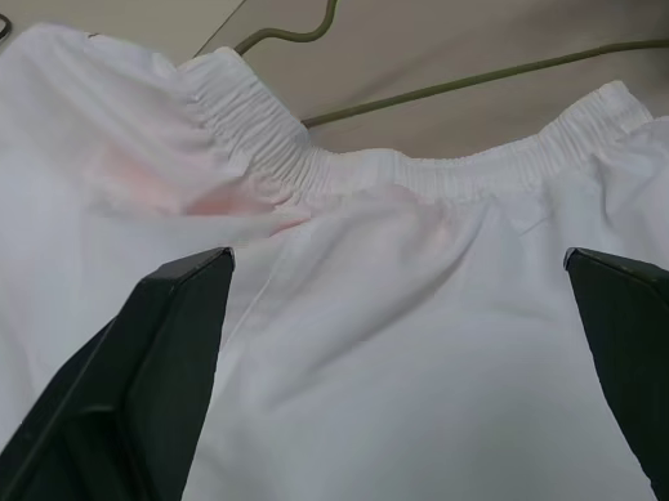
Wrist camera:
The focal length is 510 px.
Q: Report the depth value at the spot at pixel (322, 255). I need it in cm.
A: I'd estimate 20.5 cm.
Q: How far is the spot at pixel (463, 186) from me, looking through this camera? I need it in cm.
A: That's 23.2 cm.
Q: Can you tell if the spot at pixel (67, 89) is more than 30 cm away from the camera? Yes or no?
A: no
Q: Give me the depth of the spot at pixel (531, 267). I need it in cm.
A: The spot at pixel (531, 267) sits about 19.9 cm away.
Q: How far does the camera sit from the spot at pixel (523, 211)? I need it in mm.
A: Around 218 mm.
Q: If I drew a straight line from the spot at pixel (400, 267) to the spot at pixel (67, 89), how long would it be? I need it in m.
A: About 0.165 m, straight-line.
